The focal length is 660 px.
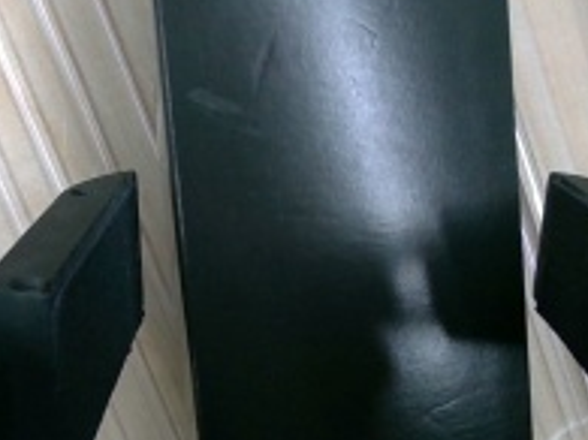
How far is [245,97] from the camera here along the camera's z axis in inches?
3.10

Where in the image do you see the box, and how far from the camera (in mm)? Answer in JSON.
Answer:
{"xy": [324, 40], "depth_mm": 79}

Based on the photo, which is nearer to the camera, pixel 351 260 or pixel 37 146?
pixel 351 260

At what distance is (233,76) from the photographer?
7.8cm

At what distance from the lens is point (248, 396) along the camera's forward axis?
3.33 inches

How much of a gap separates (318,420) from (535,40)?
111 mm

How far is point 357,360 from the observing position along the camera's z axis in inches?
3.38

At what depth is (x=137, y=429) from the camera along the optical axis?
146 millimetres

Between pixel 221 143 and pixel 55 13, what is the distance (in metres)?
0.073

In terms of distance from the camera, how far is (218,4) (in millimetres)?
77

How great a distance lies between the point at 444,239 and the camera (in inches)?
3.35

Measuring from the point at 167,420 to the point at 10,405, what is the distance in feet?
0.275

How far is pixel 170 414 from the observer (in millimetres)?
148

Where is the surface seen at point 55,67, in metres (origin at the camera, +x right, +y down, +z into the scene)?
(-0.049, -0.031, 0.132)

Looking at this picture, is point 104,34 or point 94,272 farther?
point 104,34

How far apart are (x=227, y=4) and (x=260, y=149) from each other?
0.058 ft

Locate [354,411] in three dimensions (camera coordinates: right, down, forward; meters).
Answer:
(0.008, 0.025, 0.087)

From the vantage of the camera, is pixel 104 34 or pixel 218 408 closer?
pixel 218 408
